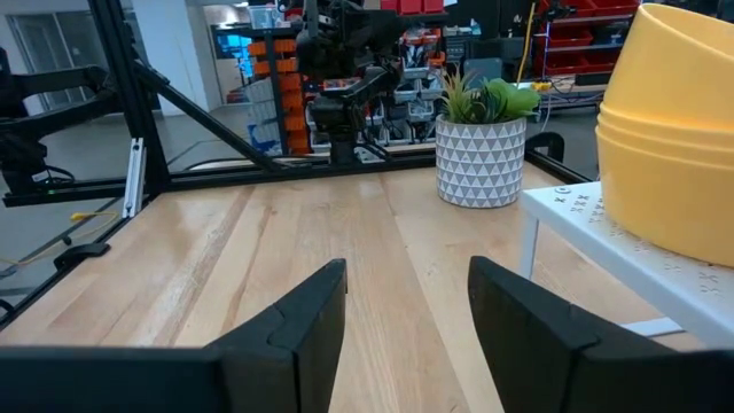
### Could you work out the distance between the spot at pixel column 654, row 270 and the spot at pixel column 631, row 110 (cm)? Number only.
7.0

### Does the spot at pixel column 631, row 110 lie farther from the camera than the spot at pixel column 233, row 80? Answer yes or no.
no

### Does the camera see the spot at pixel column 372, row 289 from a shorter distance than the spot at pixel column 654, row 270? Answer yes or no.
no

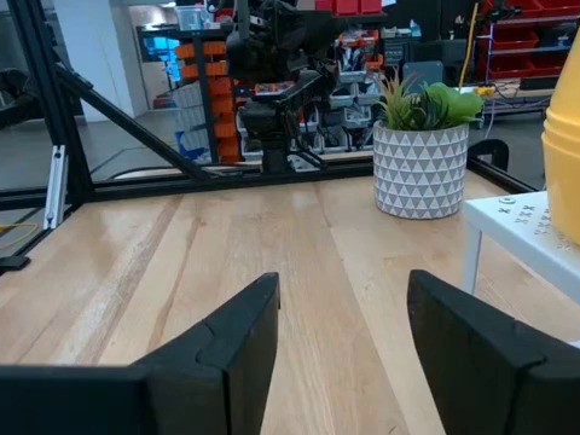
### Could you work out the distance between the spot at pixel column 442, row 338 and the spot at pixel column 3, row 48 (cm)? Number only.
588.2

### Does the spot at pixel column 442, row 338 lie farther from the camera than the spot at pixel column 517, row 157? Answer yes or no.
no

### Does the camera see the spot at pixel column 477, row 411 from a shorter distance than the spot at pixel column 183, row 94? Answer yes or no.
yes

